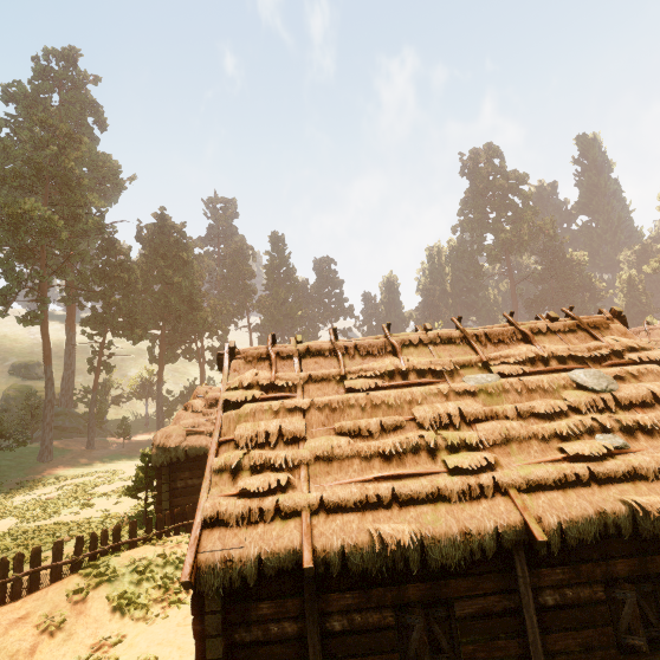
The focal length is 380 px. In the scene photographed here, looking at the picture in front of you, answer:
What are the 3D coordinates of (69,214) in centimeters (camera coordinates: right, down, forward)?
(-2851, -1255, 4042)

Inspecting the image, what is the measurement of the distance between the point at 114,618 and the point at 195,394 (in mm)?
9925

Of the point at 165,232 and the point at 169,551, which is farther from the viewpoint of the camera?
the point at 165,232

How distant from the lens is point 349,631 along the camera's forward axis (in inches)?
274

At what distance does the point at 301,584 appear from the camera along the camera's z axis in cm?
705

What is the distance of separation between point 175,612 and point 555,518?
11238 mm

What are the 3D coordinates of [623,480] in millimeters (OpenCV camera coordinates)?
(5881, 3031, 7780)

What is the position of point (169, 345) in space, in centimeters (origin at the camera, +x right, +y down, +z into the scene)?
(-2202, 222, 5118)

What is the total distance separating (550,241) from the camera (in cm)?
7420

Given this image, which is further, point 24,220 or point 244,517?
point 24,220

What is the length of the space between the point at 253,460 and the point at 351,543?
2653 millimetres

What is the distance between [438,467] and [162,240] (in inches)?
1968

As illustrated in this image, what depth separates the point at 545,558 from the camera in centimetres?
736

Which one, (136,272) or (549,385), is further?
(136,272)

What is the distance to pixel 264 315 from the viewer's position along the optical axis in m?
69.5

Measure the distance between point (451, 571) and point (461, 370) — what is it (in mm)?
5056

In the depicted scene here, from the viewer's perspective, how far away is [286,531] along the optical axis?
23.1 feet

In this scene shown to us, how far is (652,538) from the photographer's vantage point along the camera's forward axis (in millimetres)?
7519

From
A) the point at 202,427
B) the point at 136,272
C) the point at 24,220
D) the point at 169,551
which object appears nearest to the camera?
the point at 169,551

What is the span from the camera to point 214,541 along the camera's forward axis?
6968mm

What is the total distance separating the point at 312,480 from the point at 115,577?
9.06 meters

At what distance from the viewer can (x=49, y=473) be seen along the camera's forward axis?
3167cm

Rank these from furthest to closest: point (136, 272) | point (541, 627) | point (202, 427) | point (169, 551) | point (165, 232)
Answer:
point (165, 232)
point (136, 272)
point (202, 427)
point (169, 551)
point (541, 627)
